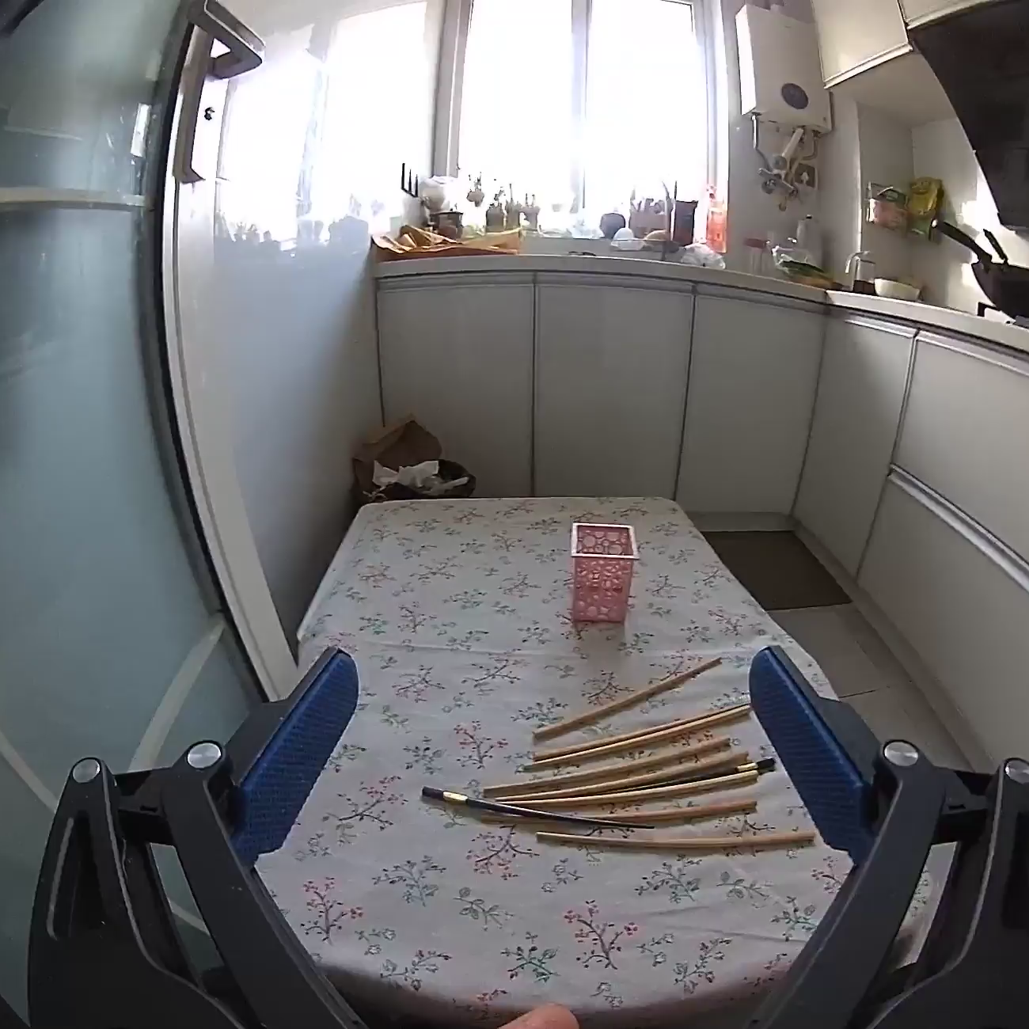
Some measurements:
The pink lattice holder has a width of 70 mm.
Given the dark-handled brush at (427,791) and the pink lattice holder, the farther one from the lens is the pink lattice holder.
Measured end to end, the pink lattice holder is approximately 122 mm.
